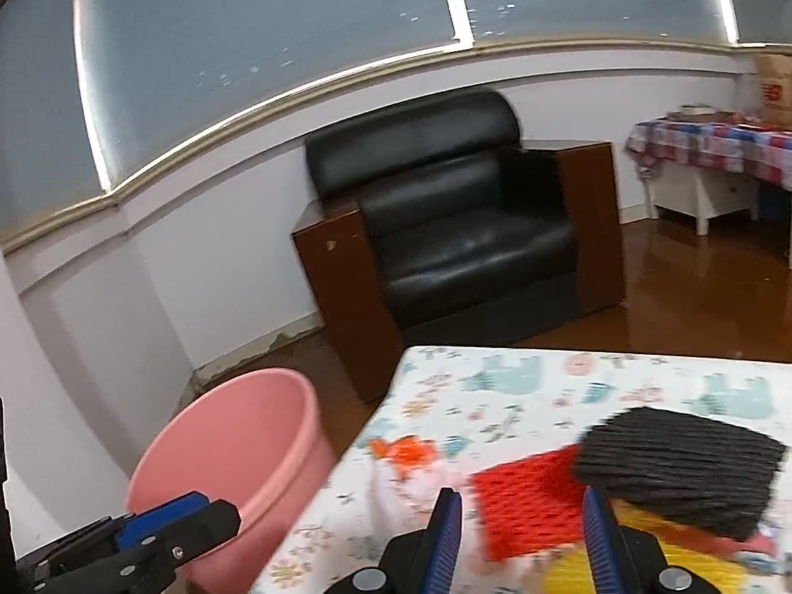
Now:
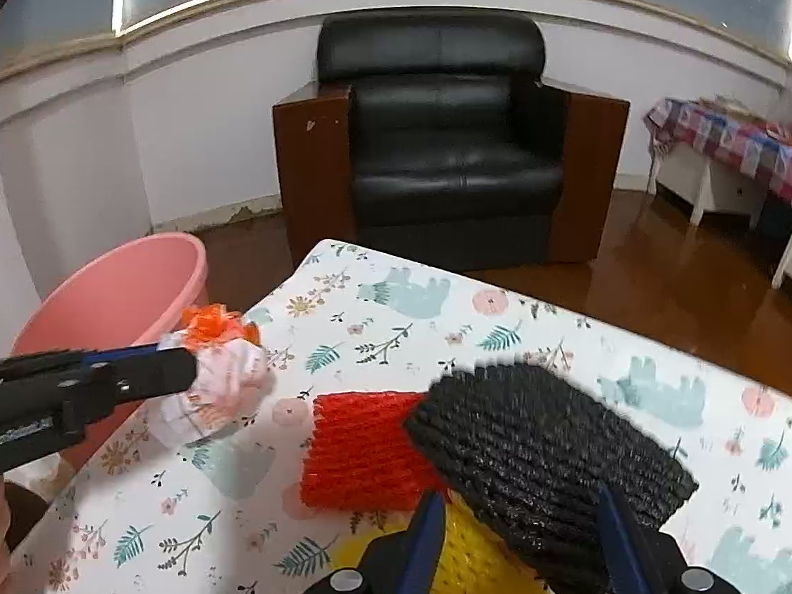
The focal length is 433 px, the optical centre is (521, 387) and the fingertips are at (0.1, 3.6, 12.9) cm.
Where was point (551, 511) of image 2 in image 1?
[700, 492]
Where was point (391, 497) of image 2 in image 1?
[565, 533]
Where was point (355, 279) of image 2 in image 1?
[455, 375]
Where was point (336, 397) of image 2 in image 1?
[488, 472]
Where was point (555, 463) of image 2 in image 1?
[693, 464]
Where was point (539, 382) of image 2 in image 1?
[652, 416]
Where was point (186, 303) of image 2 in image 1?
[313, 428]
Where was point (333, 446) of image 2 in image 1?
[498, 511]
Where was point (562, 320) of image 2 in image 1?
[641, 362]
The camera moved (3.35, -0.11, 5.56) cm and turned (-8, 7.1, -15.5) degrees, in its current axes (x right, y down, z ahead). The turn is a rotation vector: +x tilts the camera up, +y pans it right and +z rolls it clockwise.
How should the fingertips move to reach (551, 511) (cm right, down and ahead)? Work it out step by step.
Match in image 1: (700, 492)
Lens distortion: too large to triangulate
Depth by eye ≈ 12.6 cm
Right of the camera = (x - centre x) × depth / focal length = (551 - 521) × 12.6 / 433 = 0.9 cm
Down from the camera = (y - centre y) × depth / focal length = (511 - 387) × 12.6 / 433 = 3.6 cm
From the fingertips = (right, down, depth) - fingertips = (0.9, 3.6, 12.6) - (0.1, 3.6, 12.9) = (0.8, 0.0, -0.3) cm
Between the fingers? yes
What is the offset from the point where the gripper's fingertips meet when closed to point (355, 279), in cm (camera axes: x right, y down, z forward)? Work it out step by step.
Match in image 1: (455, 375)
Lens distortion: too large to triangulate
Depth by eye ≈ 29.7 cm
Right of the camera ≈ -12.3 cm
Down from the camera ≈ -8.0 cm
From the fingertips = (right, down, depth) - fingertips = (-12.3, -8.0, 29.7) - (0.1, 3.6, 12.9) = (-12.4, -11.6, 16.8) cm
Between the fingers? no
